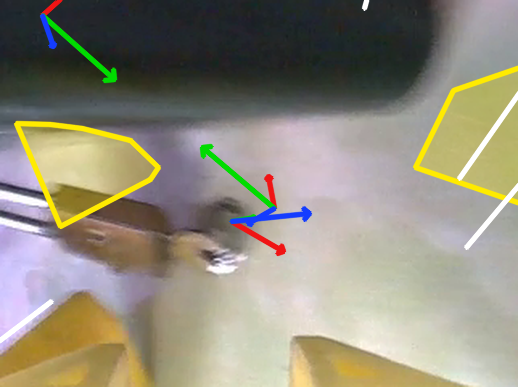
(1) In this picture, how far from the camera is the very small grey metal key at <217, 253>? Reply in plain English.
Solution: About 6.1 in.
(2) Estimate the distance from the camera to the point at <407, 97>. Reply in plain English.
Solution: Its depth is about 4.3 in.
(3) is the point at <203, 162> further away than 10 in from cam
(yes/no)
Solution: no
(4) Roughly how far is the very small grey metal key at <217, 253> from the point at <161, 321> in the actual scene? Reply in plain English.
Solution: About 1.4 in apart.
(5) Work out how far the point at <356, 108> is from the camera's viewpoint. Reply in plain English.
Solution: That's 4.1 in.
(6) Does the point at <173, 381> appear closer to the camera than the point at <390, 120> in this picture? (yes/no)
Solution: no
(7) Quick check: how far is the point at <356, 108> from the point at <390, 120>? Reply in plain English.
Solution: Straight line: 0.4 in.
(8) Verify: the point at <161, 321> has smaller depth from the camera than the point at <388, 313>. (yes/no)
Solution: no
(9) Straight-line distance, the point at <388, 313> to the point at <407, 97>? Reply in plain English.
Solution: Looks like 1.6 in.
